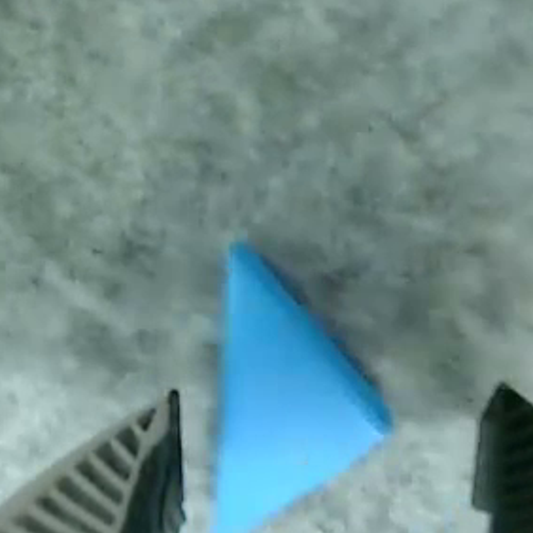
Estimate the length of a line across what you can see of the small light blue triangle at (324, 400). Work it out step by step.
Real size ≈ 2.5 cm
Edges: (218, 393), (386, 405)
Apparent size = √((386 - 218)² + (405 - 393)²) = 168 px
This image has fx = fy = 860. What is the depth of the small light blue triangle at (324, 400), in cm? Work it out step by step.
Distance = focal length × real size / apparent size = 860 × 2.5 / 168 = 12.8 cm
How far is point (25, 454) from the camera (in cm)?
13.4
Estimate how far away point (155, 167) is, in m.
0.116
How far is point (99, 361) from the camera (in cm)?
12.8
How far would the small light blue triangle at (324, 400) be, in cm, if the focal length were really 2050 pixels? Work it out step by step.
Distance = focal length × real size / apparent size = 2050 × 2.5 / 168 = 30.5 cm
